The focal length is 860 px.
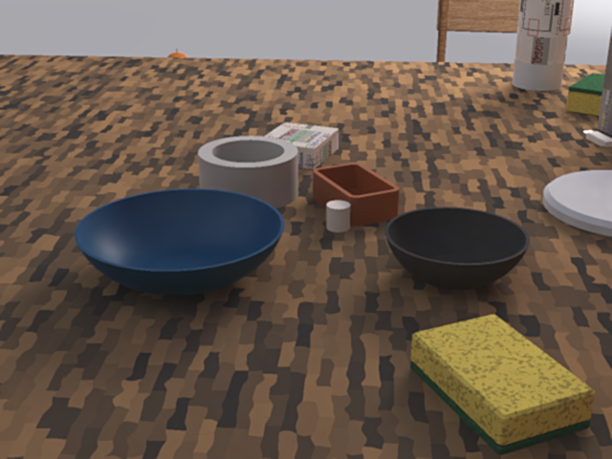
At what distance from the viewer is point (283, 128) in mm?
1042

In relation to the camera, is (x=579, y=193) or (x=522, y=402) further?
(x=579, y=193)

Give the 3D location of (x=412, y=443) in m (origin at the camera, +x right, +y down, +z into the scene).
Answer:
(0.065, 0.131, 0.526)

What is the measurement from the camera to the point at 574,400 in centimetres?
52.3

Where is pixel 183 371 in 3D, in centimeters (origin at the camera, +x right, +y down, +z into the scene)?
(-8.6, 9.9, 59.9)

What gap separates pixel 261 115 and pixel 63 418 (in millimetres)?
707

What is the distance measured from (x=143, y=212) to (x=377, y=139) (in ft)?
1.317

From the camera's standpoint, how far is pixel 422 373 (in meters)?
0.588

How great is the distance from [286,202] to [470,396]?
0.394 m

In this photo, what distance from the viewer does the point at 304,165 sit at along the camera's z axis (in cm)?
98.4

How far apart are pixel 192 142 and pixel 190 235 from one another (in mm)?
312

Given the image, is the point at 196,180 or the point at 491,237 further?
the point at 196,180

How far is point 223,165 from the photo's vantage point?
2.795 feet

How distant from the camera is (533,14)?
1.283m

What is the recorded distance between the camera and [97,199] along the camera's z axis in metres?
0.898

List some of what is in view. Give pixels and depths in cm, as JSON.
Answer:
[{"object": "sponge", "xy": [501, 383], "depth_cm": 53.5}, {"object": "cylinder", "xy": [338, 216], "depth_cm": 81.5}, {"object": "tray", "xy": [356, 185], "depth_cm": 92.0}, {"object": "bowl", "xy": [456, 246], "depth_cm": 76.9}]

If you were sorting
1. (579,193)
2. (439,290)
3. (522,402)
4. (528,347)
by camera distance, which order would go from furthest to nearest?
(579,193) → (439,290) → (528,347) → (522,402)

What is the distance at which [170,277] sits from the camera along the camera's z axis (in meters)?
0.647
